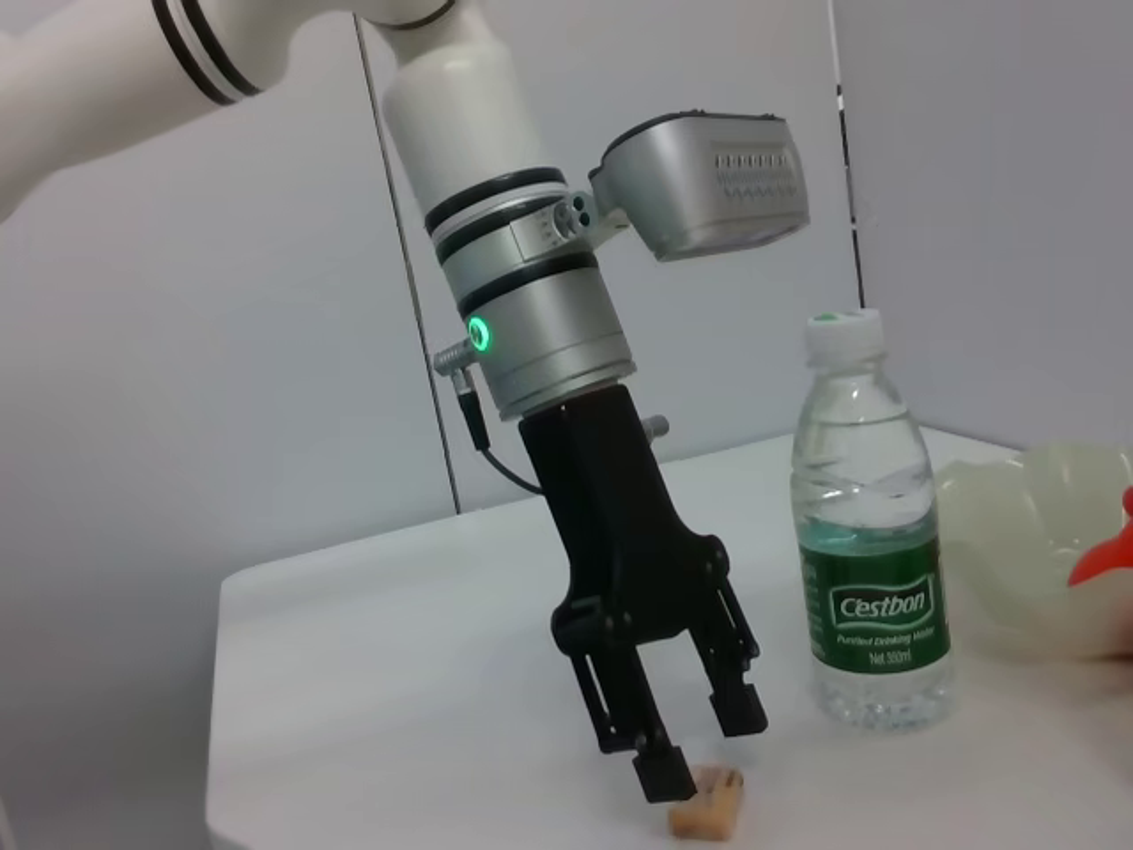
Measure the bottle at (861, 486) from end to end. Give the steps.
True size ≈ 17.9 cm
Endpoints: (844, 313), (887, 729)
Size in pixels = √((887 − 844)² + (729 − 313)²) = 418 px
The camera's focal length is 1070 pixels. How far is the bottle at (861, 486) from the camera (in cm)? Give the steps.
Depth = focal length × true size / size in pixels = 1070 × 17.9 / 418 = 45.8 cm
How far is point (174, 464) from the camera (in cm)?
83.9
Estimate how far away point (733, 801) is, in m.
0.42
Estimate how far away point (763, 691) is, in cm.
51.8
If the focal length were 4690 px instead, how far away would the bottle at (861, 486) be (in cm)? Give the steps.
Depth = focal length × true size / size in pixels = 4690 × 17.9 / 418 = 200.8 cm
